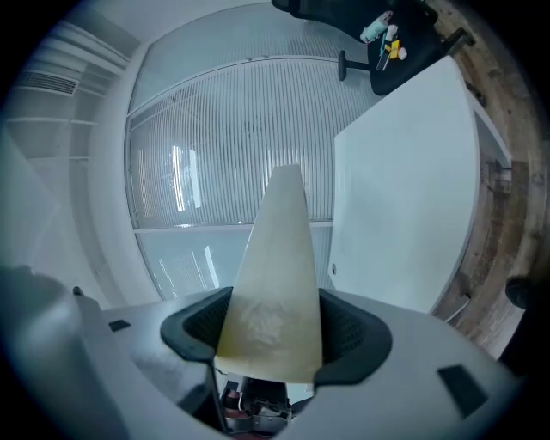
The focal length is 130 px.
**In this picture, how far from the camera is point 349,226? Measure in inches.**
About 19.2 in from the camera.

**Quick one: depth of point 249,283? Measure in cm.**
9.5 cm from the camera.

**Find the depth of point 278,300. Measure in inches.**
3.3 in, roughly.

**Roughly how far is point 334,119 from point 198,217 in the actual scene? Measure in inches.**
That's roughly 37.9 in.

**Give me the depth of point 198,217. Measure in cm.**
About 73.1 cm from the camera.

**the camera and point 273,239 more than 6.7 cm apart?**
Yes

